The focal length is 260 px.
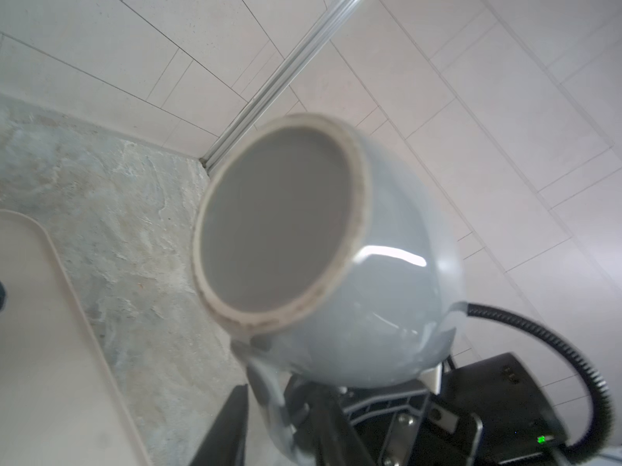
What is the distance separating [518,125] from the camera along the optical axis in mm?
561

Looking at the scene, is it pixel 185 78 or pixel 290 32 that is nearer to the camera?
pixel 185 78

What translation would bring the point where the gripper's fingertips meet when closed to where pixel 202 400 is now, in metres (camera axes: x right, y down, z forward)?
(-0.134, 0.155, 0.232)

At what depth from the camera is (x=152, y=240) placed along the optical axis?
15.85 inches

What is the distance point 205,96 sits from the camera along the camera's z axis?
577mm

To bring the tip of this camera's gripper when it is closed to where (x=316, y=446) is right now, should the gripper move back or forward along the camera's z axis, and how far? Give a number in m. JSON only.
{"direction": "back", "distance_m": 0.017}

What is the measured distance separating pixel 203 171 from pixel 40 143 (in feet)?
1.155

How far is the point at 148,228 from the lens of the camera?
41.1 centimetres

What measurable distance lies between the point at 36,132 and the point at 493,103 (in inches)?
31.10

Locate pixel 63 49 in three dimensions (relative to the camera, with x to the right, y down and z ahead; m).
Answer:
(-0.367, -0.255, 0.357)

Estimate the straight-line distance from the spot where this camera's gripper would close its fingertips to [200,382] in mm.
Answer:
314

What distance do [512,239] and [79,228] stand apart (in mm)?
754

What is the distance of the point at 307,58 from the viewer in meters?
0.661

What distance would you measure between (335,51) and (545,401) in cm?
69.4

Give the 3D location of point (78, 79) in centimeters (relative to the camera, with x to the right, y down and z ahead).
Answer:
(-37.9, -23.6, 39.3)

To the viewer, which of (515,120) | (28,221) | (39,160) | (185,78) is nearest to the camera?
(28,221)

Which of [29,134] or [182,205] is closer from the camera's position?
[29,134]

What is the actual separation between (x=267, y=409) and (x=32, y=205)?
381 millimetres

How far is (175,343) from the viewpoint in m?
0.336

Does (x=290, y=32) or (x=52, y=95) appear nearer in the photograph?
(x=52, y=95)

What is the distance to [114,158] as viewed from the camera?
0.435 m

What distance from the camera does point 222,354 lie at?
1.290 feet

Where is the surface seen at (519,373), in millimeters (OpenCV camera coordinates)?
(153, 98, 209)

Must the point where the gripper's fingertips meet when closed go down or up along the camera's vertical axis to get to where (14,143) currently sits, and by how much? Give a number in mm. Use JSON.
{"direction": "up", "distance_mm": 167}

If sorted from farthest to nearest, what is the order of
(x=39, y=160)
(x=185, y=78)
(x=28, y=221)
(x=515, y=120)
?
(x=515, y=120), (x=185, y=78), (x=39, y=160), (x=28, y=221)

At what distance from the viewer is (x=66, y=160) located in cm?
35.2

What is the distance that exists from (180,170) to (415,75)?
0.555m
